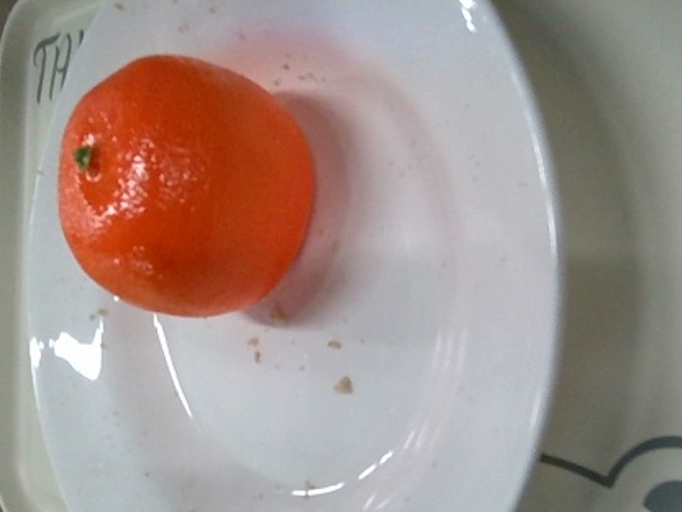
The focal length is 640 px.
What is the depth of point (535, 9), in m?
0.156
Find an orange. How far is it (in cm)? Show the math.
Pixel: (187, 184)
Opposite edges: (59, 168), (314, 205)
Apparent size = sqrt((314 - 59)**2 + (205 - 168)**2) = 258 px
Actual size ~ 7.0 cm
Depth = focal length * actual size / apparent size = 640 * 7.0 / 258 = 17.4 cm
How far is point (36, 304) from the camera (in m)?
0.272
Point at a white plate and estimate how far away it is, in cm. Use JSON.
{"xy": [425, 343], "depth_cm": 17.6}
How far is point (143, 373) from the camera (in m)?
0.252
